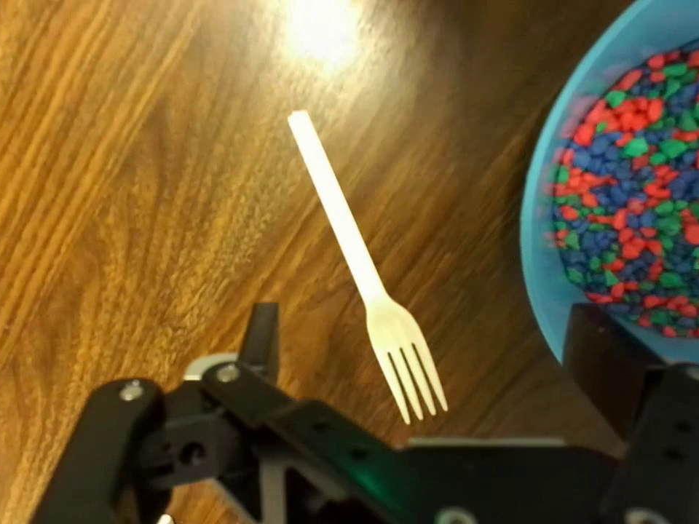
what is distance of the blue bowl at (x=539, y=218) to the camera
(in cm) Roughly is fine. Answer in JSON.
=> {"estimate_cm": 21}
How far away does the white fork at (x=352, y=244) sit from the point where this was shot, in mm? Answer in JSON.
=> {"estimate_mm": 250}
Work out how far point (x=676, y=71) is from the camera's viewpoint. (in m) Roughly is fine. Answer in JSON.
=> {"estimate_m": 0.21}
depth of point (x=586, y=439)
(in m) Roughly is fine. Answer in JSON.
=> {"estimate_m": 0.27}
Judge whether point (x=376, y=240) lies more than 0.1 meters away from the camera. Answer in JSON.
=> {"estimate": true}
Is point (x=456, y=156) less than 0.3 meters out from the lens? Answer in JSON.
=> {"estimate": true}
